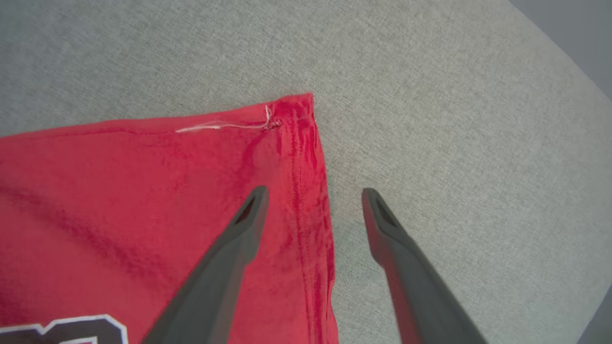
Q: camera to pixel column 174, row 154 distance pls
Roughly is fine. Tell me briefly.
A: That's 151mm.
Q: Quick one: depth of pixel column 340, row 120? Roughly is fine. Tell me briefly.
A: Depth: 163mm.
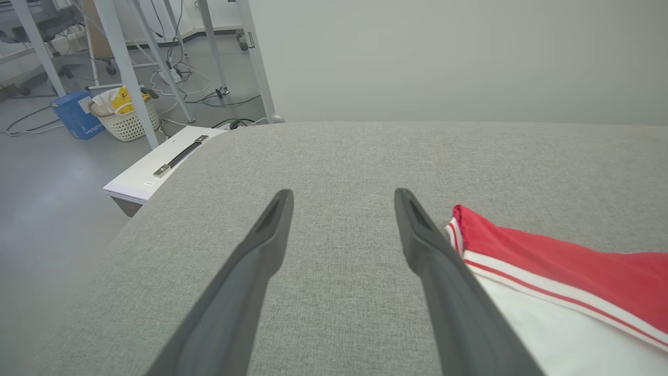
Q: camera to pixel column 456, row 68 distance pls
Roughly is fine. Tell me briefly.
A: That's 551mm.
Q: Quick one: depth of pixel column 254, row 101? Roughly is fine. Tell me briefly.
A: Depth: 1436mm.
